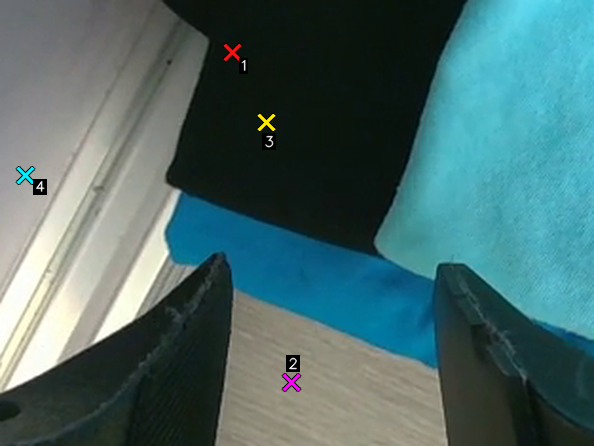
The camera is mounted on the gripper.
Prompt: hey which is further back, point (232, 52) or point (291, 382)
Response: That would be point (291, 382).

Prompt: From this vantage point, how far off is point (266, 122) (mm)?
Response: 179 mm or so.

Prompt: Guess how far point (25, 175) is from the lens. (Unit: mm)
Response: I'd estimate 246 mm.

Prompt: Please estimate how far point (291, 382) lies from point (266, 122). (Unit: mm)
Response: Just about 129 mm.

